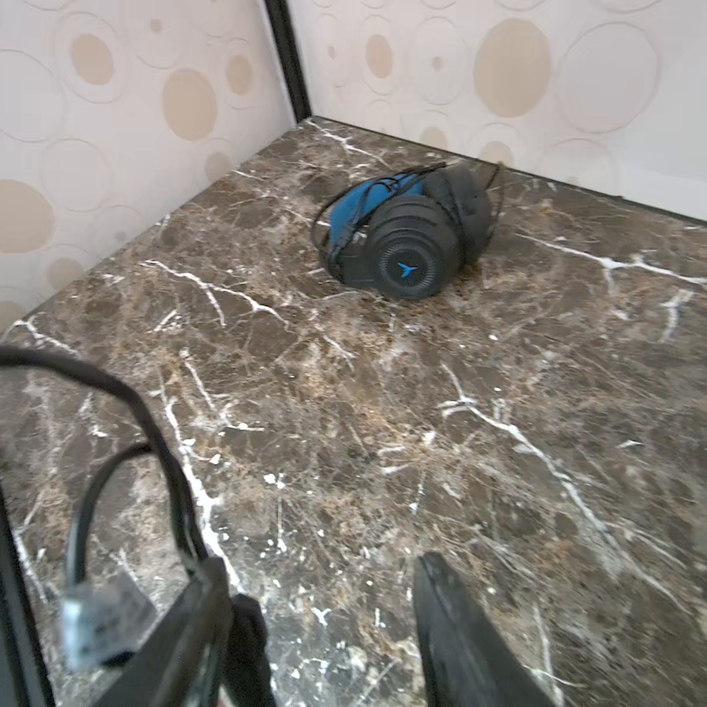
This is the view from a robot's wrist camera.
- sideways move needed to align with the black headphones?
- 3.5 in to the right
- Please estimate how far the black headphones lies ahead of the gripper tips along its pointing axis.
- about 12.7 in
